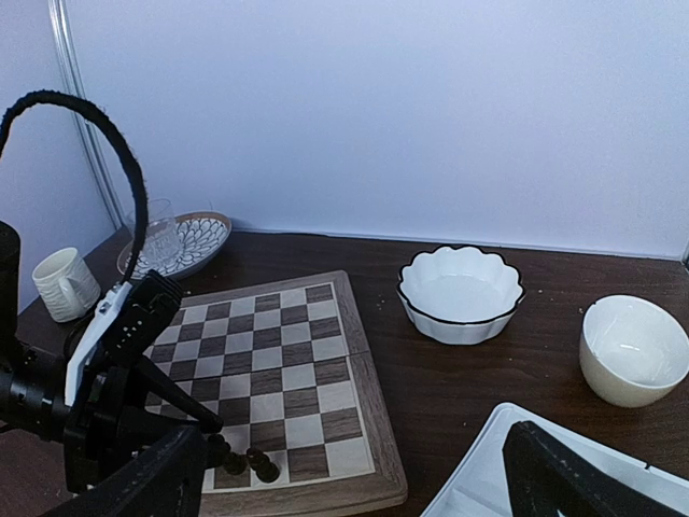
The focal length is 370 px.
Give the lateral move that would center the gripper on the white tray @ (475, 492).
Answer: Right: 8.8 cm
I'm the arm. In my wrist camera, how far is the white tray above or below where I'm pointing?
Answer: Down: 15.5 cm
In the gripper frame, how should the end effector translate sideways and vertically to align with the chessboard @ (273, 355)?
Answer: Left: 7.7 cm, down: 14.2 cm
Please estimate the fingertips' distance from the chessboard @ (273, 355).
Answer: About 26.8 cm
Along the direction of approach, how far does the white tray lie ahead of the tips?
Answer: About 6.6 cm
